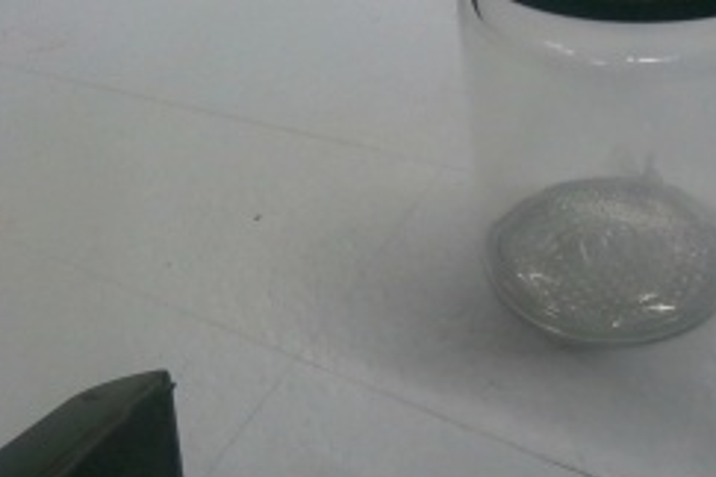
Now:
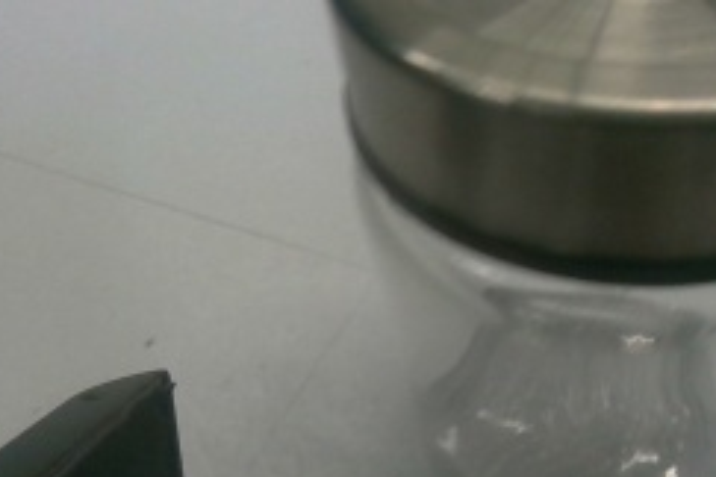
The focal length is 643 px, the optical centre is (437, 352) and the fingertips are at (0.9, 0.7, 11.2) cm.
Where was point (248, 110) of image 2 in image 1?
[329, 54]
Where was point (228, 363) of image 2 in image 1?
[323, 229]
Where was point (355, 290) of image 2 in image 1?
[425, 177]
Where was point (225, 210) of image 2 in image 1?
[313, 126]
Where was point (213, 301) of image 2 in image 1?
[308, 188]
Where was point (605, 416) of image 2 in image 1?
[632, 258]
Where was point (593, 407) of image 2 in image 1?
[622, 253]
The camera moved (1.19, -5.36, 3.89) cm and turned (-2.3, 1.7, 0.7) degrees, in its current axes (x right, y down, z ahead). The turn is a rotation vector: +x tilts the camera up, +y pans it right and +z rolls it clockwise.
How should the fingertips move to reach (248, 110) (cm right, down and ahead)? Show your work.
In image 1: (329, 54)
Lens distortion: small
Corrected for the turn = (329, 54) rotated by (2.3, -1.7, -0.7) degrees = (303, 22)
Parallax in y = 22 - 110 = -88 px
Pixels from centre = 22 - 352 = -330 px
Depth = (focal length · move down - pixels from centre · move ahead) / parallax = (643 · (-5.36) - (-330) · 3.89) / (-88) = (-3446.48 - (-1283.7)) / (-88) = -2162.78 / (-88) = 24.6 cm
Right of the camera = (x - centre x) · depth / focal length = (248 - 437) · 24.6 / 643 = -7.2 cm
Down from the camera = (y - centre y) · depth / focal length = (110 - 352) · 24.6 / 643 = -9.3 cm
From the fingertips = (right, down, depth) - fingertips = (-7.2, -9.3, 24.6) - (0.9, 0.7, 11.2) = (-8.1, -10.0, 13.4) cm
Is that point where the fingertips would close? no
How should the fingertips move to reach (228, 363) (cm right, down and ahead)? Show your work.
In image 1: (323, 229)
Lens distortion: small
Corrected for the turn = (323, 229) rotated by (2.3, -1.7, -0.7) degrees = (300, 203)
Parallax in y = 203 - 363 = -160 px
Pixels from centre = 203 - 352 = -149 px
Depth = (focal length · move down - pixels from centre · move ahead) / parallax = (643 · (-5.36) - (-149) · 3.89) / (-160) = (-3446.48 - (-579.61)) / (-160) = -2866.87 / (-160) = 17.9 cm
Right of the camera = (x - centre x) · depth / focal length = (228 - 437) · 17.9 / 643 = -5.8 cm
Down from the camera = (y - centre y) · depth / focal length = (363 - 352) · 17.9 / 643 = 0.3 cm
From the fingertips = (right, down, depth) - fingertips = (-5.8, 0.3, 17.9) - (0.9, 0.7, 11.2) = (-6.7, -0.4, 6.7) cm
Is that point where the fingertips would close? no
